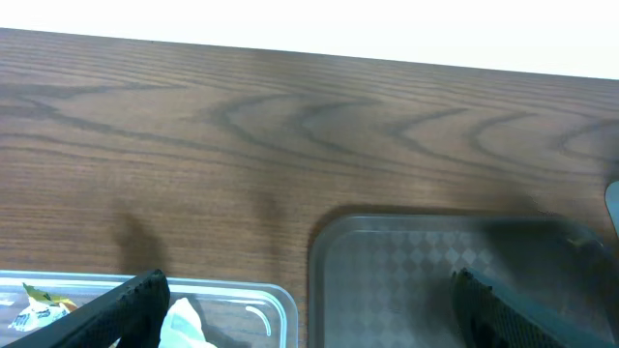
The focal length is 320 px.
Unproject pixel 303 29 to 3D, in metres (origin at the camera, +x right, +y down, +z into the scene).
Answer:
(-0.010, -0.167, 0.360)

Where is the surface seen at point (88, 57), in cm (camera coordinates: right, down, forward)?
(-25.9, -13.6, 36.0)

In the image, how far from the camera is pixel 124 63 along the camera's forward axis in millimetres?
361

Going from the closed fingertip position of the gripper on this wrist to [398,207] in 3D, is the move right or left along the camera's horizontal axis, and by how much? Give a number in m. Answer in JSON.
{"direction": "right", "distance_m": 0.090}

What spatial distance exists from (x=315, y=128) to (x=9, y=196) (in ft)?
0.996

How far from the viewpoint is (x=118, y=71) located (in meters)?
0.357

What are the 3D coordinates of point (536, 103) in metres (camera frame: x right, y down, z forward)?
(0.280, -0.088, 0.389)

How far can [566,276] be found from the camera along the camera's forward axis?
30.7 centimetres

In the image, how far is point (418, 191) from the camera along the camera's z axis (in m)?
0.330

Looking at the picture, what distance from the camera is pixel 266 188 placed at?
317 mm

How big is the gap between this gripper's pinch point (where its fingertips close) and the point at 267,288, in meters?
0.201

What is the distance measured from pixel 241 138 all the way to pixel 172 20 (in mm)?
162

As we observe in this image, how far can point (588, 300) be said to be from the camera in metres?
0.300

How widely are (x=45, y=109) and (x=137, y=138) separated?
0.348 ft

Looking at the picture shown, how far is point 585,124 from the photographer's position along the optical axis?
0.384 metres

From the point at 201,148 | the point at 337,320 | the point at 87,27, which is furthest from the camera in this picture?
the point at 87,27

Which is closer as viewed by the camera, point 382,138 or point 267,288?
point 267,288

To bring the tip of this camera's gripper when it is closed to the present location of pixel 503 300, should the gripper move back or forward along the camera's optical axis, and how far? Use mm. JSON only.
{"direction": "back", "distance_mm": 23}

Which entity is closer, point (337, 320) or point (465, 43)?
point (337, 320)

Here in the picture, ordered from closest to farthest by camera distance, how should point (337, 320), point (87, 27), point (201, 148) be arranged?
point (337, 320) < point (201, 148) < point (87, 27)

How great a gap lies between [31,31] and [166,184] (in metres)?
0.265

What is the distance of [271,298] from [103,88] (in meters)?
0.292

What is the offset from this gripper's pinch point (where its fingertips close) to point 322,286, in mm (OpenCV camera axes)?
(10, 68, 189)

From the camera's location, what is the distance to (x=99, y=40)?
14.62 inches

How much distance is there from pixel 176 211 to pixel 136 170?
0.061m

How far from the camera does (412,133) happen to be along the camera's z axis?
35.7 cm

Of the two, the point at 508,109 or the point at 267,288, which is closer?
the point at 267,288
